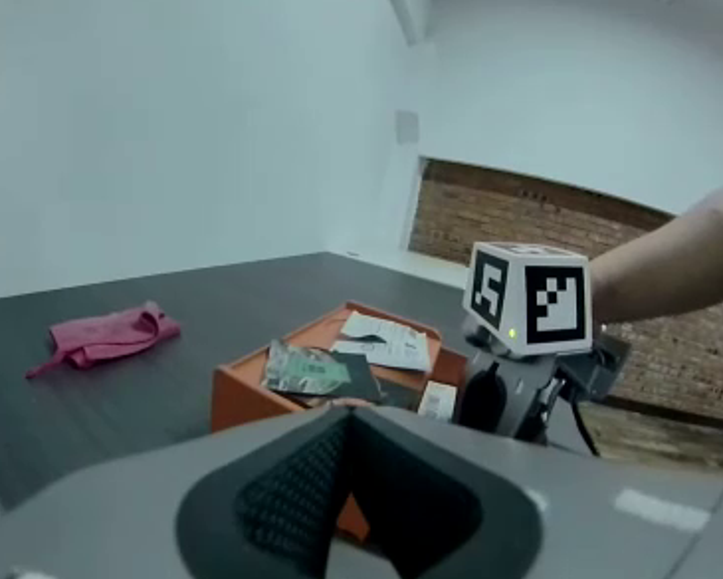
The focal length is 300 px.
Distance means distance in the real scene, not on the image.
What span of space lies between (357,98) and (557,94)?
1.198 metres

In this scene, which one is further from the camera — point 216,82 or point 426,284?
point 426,284

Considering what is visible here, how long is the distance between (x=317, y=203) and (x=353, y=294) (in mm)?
484

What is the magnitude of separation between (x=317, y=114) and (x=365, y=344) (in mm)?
859

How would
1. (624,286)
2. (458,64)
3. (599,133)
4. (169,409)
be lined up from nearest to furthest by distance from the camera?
(624,286) → (169,409) → (599,133) → (458,64)

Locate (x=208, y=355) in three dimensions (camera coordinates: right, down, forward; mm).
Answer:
(-184, 83, 338)

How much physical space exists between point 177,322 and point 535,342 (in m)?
0.432

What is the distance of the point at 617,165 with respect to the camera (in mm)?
1309

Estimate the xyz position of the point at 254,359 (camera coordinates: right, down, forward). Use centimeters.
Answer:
(-8.6, 5.8, 23.4)

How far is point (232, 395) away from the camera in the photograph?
0.616 ft

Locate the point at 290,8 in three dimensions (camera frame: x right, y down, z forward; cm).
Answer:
(-18.3, -73.9, 59.0)

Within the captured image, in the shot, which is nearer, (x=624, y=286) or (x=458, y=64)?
(x=624, y=286)

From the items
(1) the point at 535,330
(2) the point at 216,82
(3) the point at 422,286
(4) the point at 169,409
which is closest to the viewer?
(1) the point at 535,330

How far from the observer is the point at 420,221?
1.855m

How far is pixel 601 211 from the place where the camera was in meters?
1.481

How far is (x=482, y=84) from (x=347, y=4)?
1012 mm

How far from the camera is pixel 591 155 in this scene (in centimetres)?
134.8

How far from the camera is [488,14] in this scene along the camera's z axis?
1327 mm

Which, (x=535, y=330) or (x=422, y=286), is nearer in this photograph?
(x=535, y=330)

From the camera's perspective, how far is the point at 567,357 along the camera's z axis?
184 millimetres

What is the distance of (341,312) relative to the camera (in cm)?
38.3

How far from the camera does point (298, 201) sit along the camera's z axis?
3.091 ft

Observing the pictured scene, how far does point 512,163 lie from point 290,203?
51.21 inches
